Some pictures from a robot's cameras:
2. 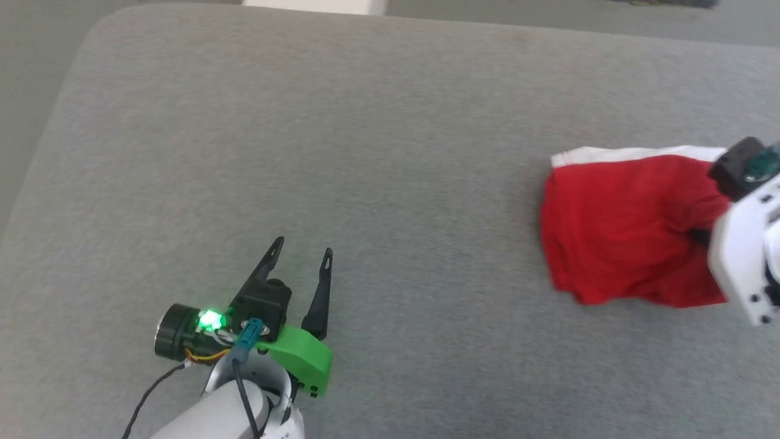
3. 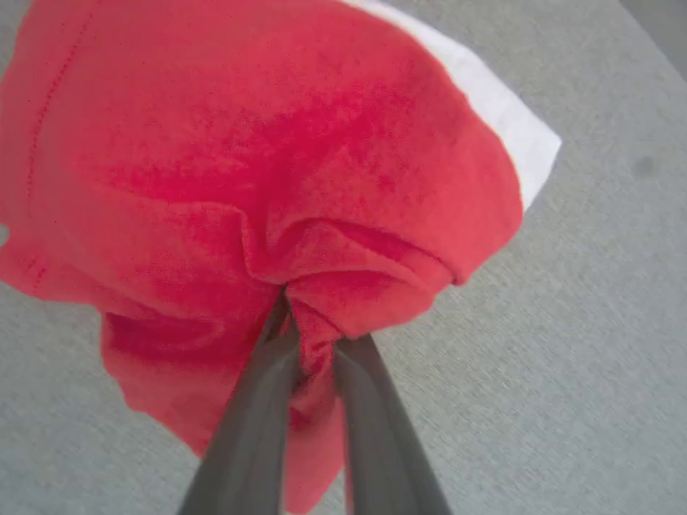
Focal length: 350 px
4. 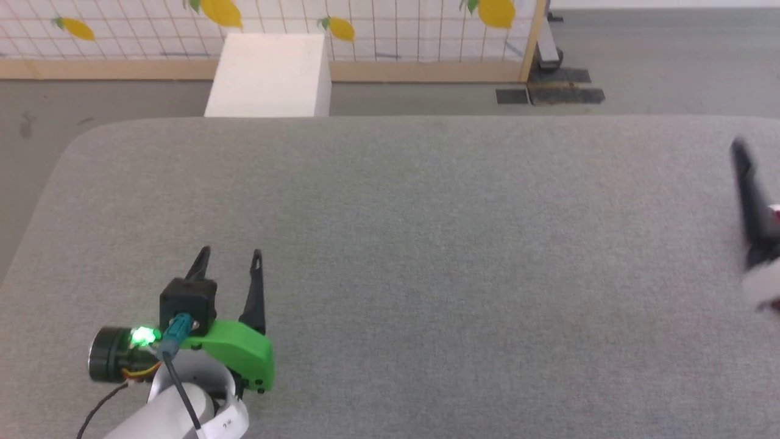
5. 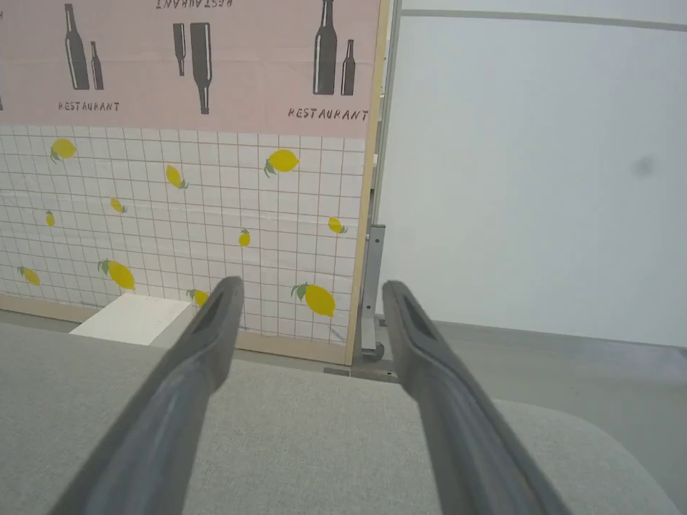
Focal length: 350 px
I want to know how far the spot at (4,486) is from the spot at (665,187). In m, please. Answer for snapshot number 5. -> 1.358
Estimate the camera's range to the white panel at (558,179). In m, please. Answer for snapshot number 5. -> 0.969
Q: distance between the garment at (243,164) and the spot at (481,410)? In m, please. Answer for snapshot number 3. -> 0.162
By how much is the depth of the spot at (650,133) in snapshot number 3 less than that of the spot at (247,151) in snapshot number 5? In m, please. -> 0.597
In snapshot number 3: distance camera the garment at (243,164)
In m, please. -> 0.111
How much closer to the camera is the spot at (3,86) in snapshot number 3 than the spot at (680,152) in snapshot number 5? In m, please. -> 0.815
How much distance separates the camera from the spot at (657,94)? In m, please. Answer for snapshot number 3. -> 0.225
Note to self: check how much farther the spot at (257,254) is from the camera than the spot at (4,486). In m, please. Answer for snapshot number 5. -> 0.663
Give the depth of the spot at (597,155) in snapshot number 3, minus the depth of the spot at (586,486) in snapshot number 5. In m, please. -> -0.142
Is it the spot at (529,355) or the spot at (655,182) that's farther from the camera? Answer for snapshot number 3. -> spot at (655,182)
